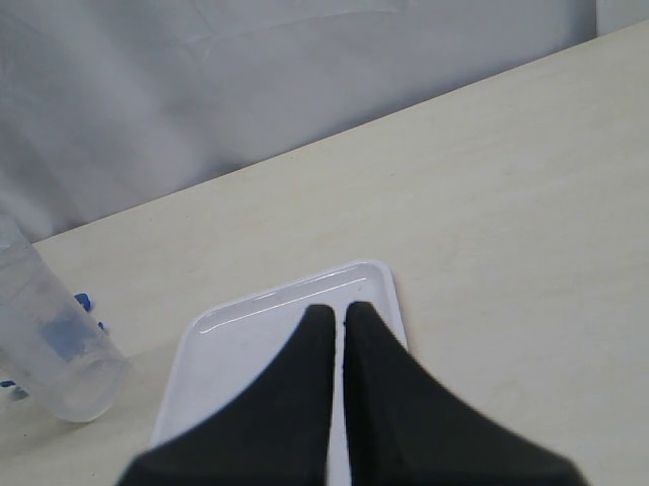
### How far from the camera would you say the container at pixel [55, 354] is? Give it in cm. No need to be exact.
39 cm

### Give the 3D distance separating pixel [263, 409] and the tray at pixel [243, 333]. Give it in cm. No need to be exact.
38 cm

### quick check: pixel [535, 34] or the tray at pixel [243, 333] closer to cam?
The tray at pixel [243, 333]

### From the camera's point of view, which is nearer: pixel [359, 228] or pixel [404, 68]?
Pixel [359, 228]

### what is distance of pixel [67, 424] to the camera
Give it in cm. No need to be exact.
43 cm

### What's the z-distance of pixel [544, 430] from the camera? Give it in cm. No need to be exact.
28 cm

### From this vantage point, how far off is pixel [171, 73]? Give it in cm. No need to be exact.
67 cm

